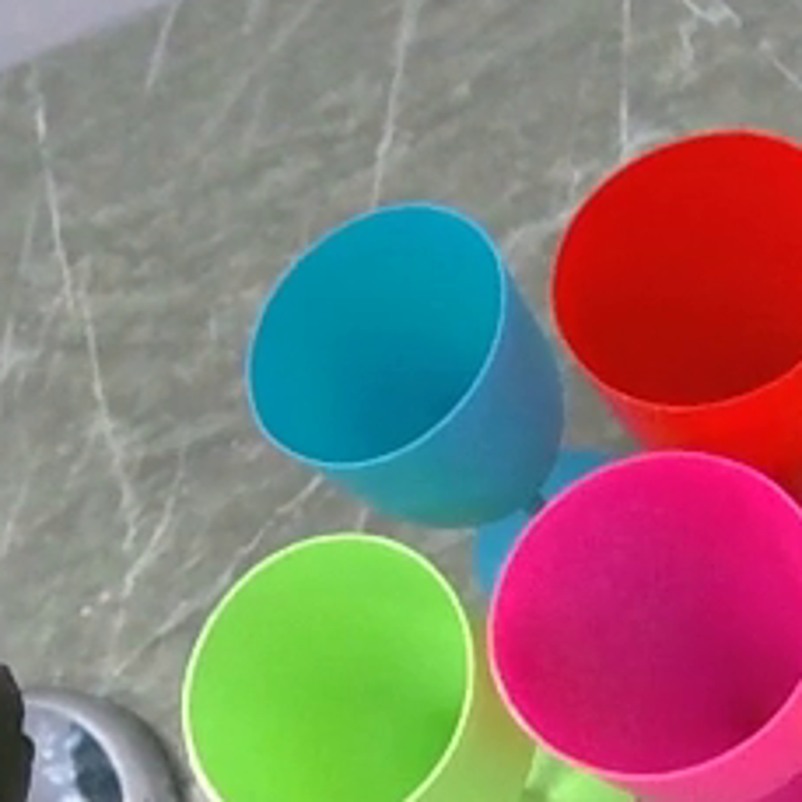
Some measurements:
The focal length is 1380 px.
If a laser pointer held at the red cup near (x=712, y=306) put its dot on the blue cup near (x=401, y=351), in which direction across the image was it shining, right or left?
Left

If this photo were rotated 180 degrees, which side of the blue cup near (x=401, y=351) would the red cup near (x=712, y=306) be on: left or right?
Left

